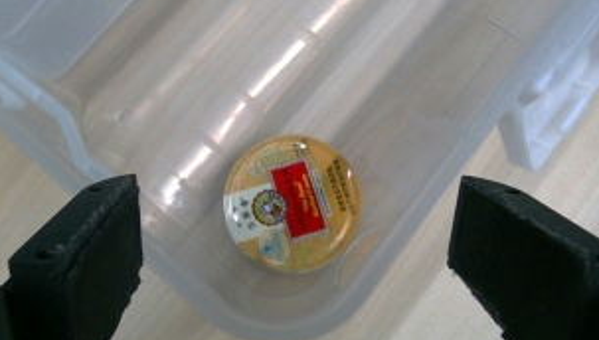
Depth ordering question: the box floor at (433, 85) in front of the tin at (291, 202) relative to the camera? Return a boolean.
false
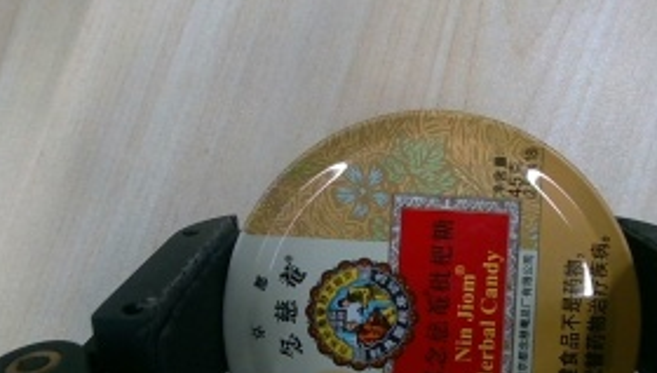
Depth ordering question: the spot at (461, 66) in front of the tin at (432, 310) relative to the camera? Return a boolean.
false
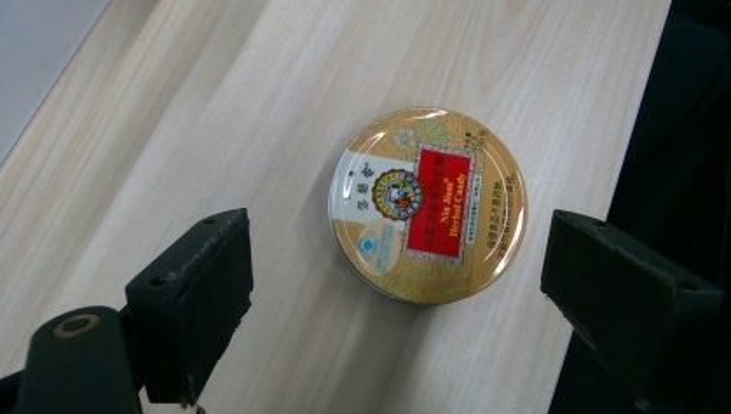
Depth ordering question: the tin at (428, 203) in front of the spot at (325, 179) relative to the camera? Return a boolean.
true
